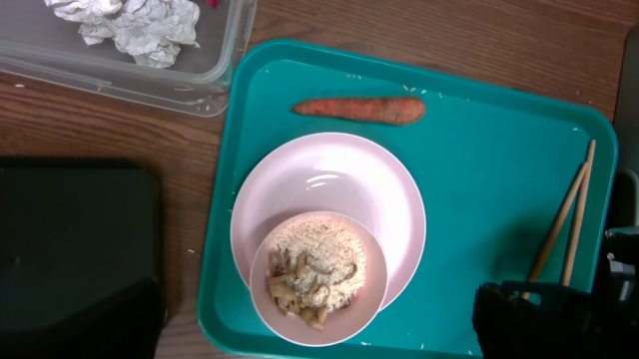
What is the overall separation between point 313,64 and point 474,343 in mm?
343

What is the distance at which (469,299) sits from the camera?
1.145 feet

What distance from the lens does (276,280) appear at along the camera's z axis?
0.297m

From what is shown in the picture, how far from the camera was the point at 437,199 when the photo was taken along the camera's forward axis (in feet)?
1.107

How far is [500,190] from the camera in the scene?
1.138 ft

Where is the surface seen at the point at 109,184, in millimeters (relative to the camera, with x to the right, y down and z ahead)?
(-191, 4, 291)

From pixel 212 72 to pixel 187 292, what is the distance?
0.703 feet

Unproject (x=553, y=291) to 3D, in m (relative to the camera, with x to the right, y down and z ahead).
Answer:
(0.192, 0.091, 0.264)

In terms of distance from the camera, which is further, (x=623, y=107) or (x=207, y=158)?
(x=623, y=107)

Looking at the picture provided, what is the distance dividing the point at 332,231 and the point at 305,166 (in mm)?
68

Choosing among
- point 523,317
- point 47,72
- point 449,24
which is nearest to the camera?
point 523,317

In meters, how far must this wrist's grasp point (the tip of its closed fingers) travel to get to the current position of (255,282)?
0.210

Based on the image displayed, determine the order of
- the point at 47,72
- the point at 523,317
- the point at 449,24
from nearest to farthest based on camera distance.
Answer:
the point at 523,317 < the point at 47,72 < the point at 449,24

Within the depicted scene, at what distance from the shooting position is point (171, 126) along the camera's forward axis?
300 millimetres

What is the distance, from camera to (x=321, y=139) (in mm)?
301

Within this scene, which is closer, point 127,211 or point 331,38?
point 127,211

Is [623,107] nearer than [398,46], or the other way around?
[398,46]

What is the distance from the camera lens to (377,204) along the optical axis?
1.066ft

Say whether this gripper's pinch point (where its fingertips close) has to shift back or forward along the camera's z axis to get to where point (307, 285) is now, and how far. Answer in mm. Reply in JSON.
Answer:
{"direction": "forward", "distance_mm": 199}

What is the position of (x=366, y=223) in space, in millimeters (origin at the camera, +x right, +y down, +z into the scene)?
(47, 43, 326)

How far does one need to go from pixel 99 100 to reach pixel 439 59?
330 millimetres

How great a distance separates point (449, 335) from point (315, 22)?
1.163ft

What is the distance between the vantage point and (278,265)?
305mm

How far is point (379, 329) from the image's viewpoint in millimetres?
337

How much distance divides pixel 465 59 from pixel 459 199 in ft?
0.484

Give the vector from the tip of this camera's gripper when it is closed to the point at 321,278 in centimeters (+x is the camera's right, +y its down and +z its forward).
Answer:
(0.2, 5.7, 20.3)

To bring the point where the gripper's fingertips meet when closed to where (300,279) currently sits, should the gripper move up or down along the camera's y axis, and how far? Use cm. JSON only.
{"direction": "down", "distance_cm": 5.6}
